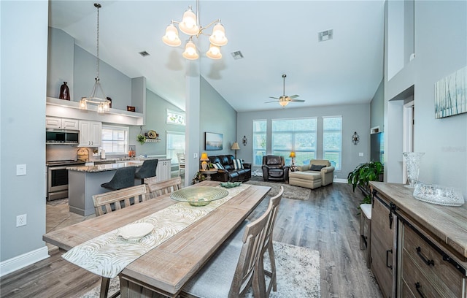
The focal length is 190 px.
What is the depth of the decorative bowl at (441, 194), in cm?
117.7
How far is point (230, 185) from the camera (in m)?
2.34
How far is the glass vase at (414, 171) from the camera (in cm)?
160.4
